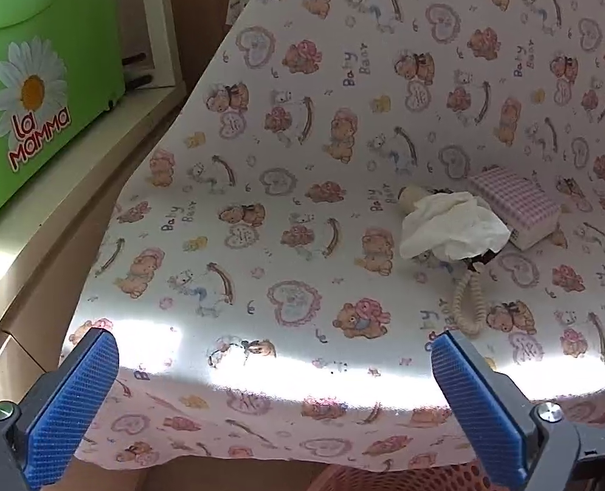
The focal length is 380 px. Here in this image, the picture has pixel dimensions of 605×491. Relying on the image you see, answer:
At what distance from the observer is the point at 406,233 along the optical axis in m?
0.249

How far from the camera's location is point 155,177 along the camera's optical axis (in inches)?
12.63

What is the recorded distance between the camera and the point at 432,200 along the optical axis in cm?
24.7

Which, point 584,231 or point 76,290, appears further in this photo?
point 76,290

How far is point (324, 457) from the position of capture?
0.230 metres

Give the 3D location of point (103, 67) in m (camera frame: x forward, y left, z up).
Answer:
(0.377, 0.245, 0.220)

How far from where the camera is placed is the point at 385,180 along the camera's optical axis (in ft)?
1.071

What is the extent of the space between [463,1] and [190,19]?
50.2 cm

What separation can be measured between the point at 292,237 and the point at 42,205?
0.745 feet

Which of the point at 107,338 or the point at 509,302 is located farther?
the point at 509,302

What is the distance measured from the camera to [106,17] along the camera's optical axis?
352mm

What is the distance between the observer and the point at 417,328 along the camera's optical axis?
214 millimetres

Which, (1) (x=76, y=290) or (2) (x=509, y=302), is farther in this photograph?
(1) (x=76, y=290)

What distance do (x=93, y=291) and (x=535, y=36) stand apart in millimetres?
434

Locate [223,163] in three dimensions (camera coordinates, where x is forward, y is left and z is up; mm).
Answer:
(332, 72, 75)

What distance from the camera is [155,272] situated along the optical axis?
24.8 cm

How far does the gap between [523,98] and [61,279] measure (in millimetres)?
469
